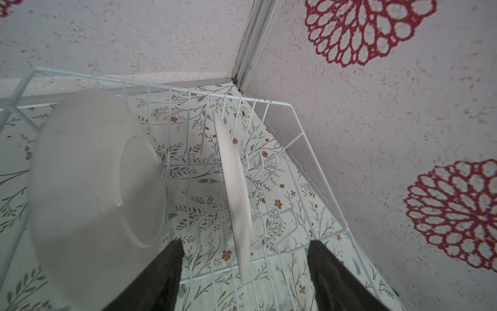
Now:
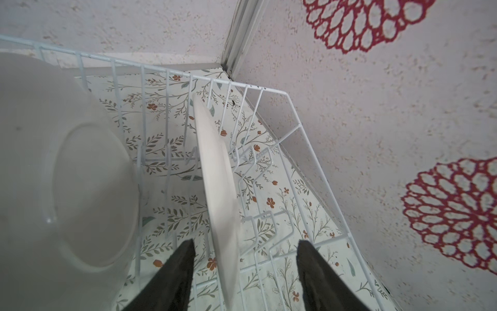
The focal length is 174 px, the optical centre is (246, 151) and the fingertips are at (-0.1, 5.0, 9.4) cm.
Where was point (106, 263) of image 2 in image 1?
[149, 242]
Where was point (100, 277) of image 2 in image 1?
[144, 252]
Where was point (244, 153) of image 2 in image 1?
[253, 159]
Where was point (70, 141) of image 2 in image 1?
[126, 149]
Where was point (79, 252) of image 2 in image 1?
[133, 230]
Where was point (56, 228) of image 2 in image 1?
[122, 210]
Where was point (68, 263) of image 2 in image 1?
[128, 236]
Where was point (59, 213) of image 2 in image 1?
[123, 200]
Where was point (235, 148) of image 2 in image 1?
[245, 154]
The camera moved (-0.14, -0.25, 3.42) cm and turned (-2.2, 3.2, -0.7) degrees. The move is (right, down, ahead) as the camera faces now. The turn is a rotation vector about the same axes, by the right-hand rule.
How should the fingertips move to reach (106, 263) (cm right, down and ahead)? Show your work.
Same point in image 1: (149, 242)
Lens distortion: small
Without the rotation = (149, 242) rotated by (2.2, -3.2, 0.7) degrees = (137, 235)
Shift in x = 137 - 106 = 31 px
Pixels from centre = 137 - 246 = -109 px
Depth = (focal length * move right - pixels from centre * move ahead) / shift = (174 * (-0.14) - (-109) * 3.42) / 31 = (-24.36 - (-372.78)) / 31 = 348.42 / 31 = 11.2 cm
Right of the camera: about -9.0 cm
Down from the camera: about 6.7 cm
Offset = (right, down, depth) - fingertips = (-9.0, 6.7, 11.2) - (-0.1, 5.0, 9.4) = (-8.9, 1.7, 1.8) cm
Would closing now pinch that exact spot? no
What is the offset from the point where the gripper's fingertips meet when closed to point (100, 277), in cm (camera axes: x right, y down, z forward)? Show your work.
Same point in image 1: (144, 252)
Lens distortion: small
Without the rotation = (144, 252) rotated by (2.2, -3.2, 0.7) degrees = (132, 245)
Shift in x = 132 - 100 = 32 px
Pixels from centre = 132 - 246 = -114 px
Depth = (focal length * move right - pixels from centre * move ahead) / shift = (174 * (-0.14) - (-114) * 3.42) / 32 = (-24.36 - (-389.88)) / 32 = 365.52 / 32 = 11.4 cm
Right of the camera: about -9.7 cm
Down from the camera: about 7.7 cm
Offset = (right, down, depth) - fingertips = (-9.7, 7.7, 11.4) - (-0.1, 5.0, 9.4) = (-9.6, 2.7, 2.0) cm
Would closing now pinch that exact spot? no
